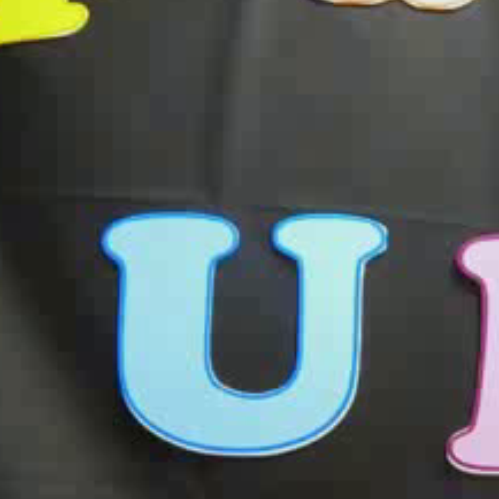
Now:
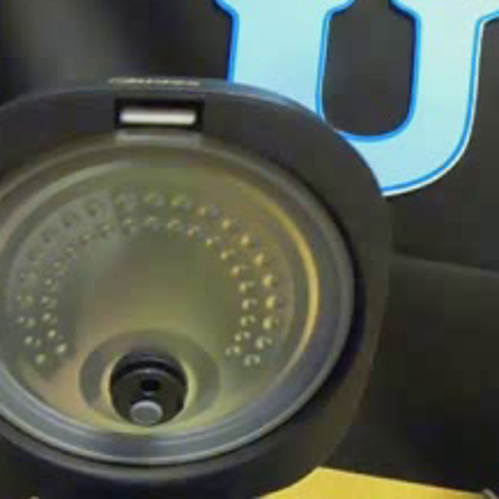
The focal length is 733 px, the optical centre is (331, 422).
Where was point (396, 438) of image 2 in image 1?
out of view
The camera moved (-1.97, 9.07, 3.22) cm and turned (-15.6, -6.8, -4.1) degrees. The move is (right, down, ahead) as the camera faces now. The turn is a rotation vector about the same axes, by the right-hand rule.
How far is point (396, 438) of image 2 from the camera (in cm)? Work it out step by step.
In image 1: out of view, so can't triangulate
Estimated depth ≈ 86.8 cm
